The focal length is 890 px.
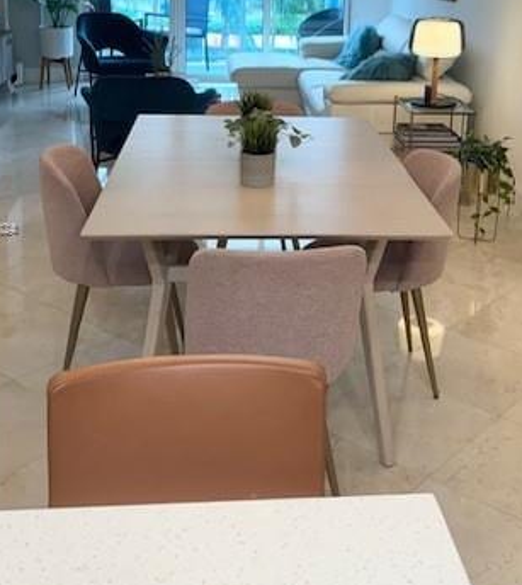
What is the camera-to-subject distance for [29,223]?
15.6ft

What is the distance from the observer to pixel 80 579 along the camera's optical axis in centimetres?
110

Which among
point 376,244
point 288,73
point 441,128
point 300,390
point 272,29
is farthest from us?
point 272,29

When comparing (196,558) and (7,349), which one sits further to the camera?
(7,349)

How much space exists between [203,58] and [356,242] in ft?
23.3

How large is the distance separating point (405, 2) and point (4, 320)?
5873mm

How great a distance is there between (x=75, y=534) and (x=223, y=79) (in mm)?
8563

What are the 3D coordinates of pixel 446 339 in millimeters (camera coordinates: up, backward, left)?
(-183, -3507, -732)

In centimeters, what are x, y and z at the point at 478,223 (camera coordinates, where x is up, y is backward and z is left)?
(36, -464, -115)

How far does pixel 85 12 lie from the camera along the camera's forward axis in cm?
836

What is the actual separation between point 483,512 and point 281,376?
126 centimetres

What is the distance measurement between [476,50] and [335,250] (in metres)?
4.27

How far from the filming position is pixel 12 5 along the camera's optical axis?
873 centimetres

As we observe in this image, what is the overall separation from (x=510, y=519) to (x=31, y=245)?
2805mm

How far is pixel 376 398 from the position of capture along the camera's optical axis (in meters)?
2.68

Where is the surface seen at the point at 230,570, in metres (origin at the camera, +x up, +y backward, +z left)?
(-0.34, -1.12, 0.04)

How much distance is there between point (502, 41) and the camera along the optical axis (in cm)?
543

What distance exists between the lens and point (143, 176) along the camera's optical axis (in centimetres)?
295

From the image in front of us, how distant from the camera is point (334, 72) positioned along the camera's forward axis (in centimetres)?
706

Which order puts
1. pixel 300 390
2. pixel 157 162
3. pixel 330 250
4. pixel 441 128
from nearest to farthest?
pixel 300 390
pixel 330 250
pixel 157 162
pixel 441 128

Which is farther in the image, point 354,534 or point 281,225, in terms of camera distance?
point 281,225

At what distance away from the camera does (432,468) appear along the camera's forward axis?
2.68m
